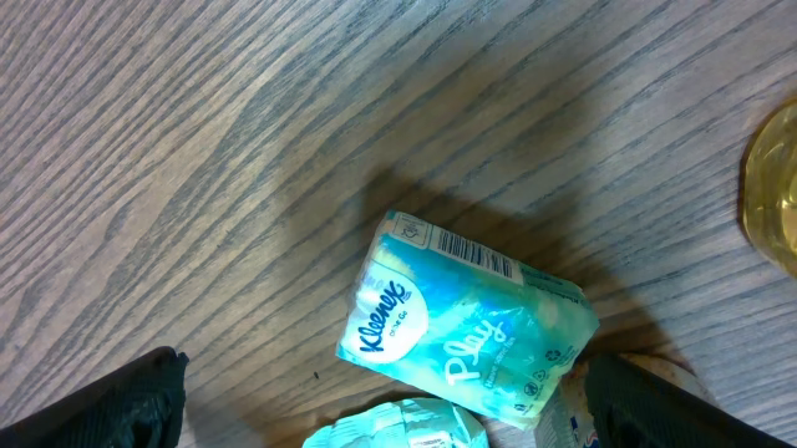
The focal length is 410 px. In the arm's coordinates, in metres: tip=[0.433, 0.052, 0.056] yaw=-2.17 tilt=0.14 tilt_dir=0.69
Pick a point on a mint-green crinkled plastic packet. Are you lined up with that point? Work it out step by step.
Mint-green crinkled plastic packet: pixel (468, 325)
Spot straight below the gripper: (409, 292)
Gap right in the image ≈ 0.019 m
Gap up in the image ≈ -0.010 m
Image right, in the arm's axes = (cos(yaw), sin(yaw)) = (cos(-2.17), sin(-2.17)) = (-0.564, -0.826)
Image up, in the arm's axes = (-sin(yaw), cos(yaw)) = (0.826, -0.564)
Move = gap right * image right + gap up * image up = 0.019 * (-0.564, -0.826) + (-0.010) * (0.826, -0.564) = (-0.019, -0.010) m
New position = tip + move = (0.433, 0.052) + (-0.019, -0.010) = (0.414, 0.042) m
Distance to move = sqrt((-0.019)^2 + (-0.010)^2) = 0.021 m
Lined up (within 0.02 m)? 0.021 >= 0.02, so no
